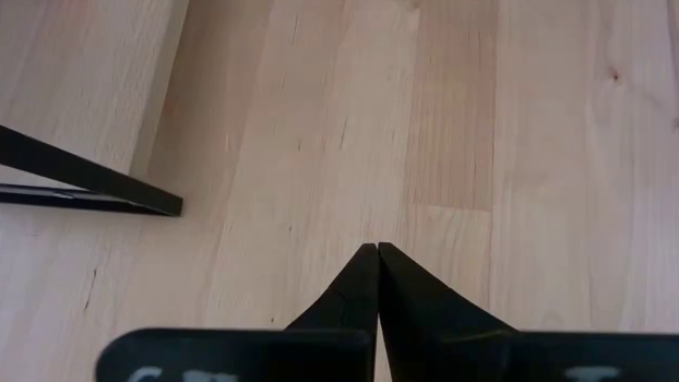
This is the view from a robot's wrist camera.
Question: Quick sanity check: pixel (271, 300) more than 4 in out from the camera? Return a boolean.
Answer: true

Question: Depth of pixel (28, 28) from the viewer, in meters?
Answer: 0.186 m

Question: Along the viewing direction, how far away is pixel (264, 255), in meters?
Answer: 0.193 m

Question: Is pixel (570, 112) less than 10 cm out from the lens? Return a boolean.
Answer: false

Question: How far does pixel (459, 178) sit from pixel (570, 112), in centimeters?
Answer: 7.4 cm

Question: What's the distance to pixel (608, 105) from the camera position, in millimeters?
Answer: 194 mm

